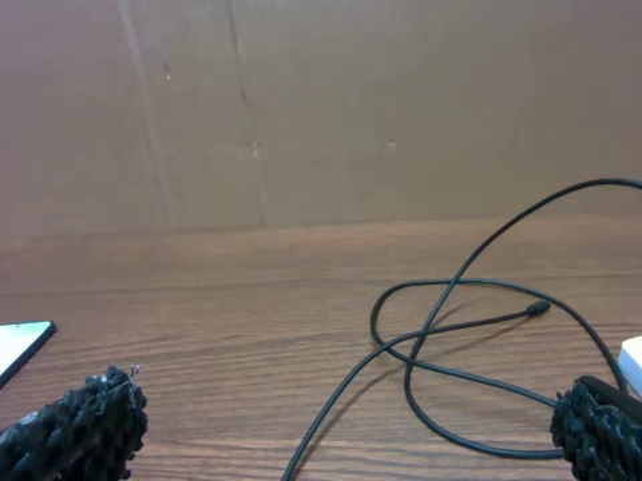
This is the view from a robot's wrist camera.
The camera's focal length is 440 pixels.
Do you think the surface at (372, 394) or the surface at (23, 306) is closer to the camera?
surface at (372, 394)
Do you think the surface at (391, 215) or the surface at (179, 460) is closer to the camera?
surface at (179, 460)
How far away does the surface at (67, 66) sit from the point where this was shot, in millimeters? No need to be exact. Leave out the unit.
595
